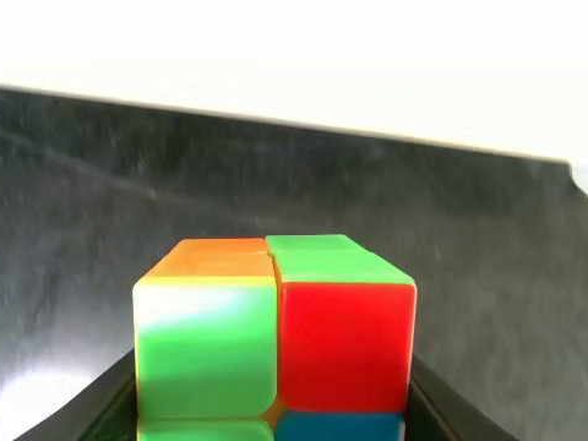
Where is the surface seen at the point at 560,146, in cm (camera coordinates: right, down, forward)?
(13.9, -3.9, 21.6)

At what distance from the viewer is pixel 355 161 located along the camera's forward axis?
280 mm

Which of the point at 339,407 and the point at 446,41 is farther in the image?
the point at 446,41

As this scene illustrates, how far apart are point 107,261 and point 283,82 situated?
0.15m

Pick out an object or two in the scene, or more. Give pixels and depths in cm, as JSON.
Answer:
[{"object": "shelf", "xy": [251, 61], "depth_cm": 18.2}, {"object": "colour cube", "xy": [276, 331], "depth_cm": 7.4}]

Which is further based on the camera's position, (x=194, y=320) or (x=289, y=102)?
(x=289, y=102)

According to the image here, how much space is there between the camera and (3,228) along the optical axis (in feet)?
0.74

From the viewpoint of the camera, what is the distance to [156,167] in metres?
0.25

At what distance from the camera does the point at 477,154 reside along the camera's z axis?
300mm

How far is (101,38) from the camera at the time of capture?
0.545ft

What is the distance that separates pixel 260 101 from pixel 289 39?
0.03m

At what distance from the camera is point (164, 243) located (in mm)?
245

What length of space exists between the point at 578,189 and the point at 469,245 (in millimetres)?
105

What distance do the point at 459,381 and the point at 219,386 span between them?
0.25 m

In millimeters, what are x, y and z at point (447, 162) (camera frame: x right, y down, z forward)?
(110, -42, 295)

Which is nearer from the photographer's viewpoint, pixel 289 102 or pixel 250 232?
pixel 289 102

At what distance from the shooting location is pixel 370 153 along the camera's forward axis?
0.927 ft

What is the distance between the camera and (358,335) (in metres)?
0.07
